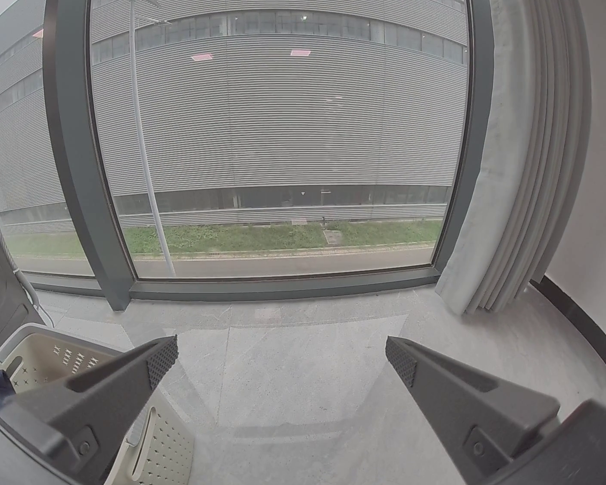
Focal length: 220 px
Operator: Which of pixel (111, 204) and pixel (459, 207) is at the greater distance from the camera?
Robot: Pixel (459, 207).
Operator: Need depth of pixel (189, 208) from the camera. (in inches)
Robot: Approximately 29.5 inches.
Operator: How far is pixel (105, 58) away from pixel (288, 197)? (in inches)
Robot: Approximately 32.7 inches.
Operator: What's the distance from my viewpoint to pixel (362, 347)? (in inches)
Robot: Approximately 28.5 inches.
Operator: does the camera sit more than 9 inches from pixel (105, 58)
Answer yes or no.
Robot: Yes.
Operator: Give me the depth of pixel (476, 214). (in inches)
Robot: Approximately 27.2 inches.
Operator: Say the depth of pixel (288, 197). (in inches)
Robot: Approximately 31.2 inches.
